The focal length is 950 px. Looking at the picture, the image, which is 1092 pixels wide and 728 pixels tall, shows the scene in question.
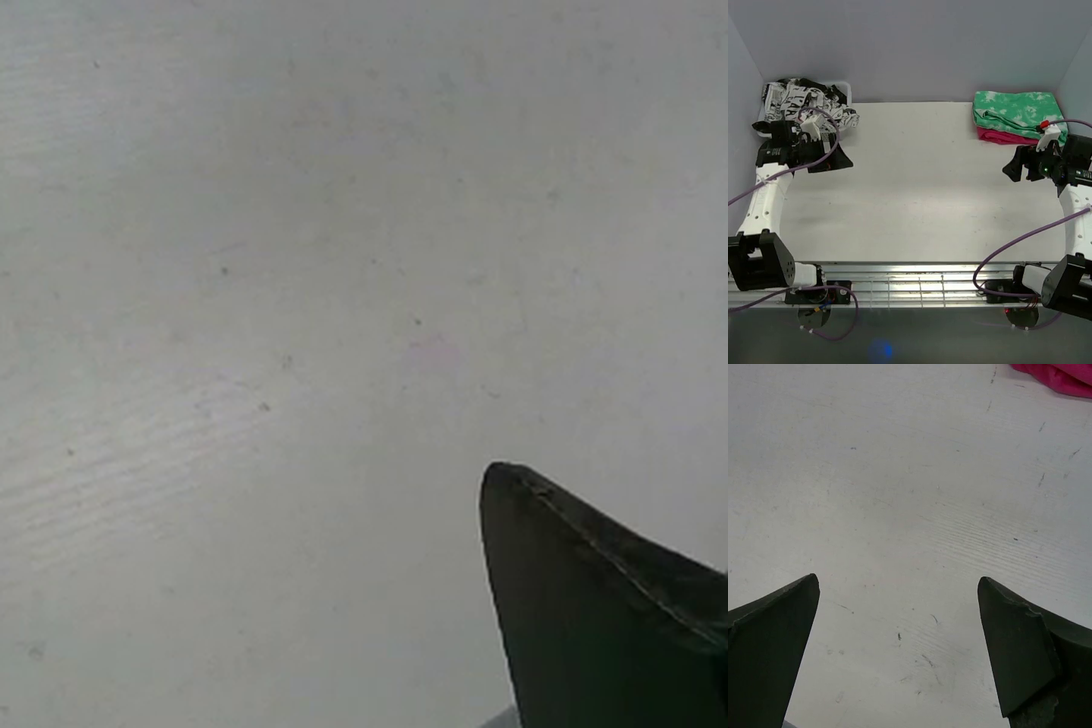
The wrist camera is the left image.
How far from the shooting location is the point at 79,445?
0.327 m

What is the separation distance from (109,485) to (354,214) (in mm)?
146

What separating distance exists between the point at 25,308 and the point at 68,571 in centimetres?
9.6

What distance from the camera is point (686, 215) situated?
514 millimetres

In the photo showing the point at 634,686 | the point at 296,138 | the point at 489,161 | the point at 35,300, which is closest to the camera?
the point at 634,686

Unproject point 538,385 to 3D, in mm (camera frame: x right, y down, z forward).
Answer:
(81, 10, 461)

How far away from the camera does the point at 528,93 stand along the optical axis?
1.440 feet

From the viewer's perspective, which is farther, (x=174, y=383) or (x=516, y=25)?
(x=516, y=25)

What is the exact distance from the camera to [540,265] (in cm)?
45.4

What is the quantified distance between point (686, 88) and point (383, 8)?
0.635ft

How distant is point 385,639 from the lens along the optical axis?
42.1 cm

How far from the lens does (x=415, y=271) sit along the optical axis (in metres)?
0.410

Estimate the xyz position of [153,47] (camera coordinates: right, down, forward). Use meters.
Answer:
(-0.074, -0.112, 0.330)

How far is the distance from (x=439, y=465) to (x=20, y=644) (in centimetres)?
19.5

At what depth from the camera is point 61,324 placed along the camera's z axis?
1.049ft

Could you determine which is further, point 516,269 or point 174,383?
point 516,269

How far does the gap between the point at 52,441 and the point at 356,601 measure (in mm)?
156

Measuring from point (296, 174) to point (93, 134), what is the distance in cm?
8.4

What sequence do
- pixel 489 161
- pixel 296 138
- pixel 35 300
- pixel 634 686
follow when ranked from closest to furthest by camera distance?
pixel 634 686, pixel 35 300, pixel 296 138, pixel 489 161

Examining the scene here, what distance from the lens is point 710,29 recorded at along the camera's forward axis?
0.510 metres

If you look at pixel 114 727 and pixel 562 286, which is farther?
pixel 562 286

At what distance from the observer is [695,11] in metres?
0.502

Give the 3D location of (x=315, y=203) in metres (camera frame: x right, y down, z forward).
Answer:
(-0.020, -0.063, 0.378)
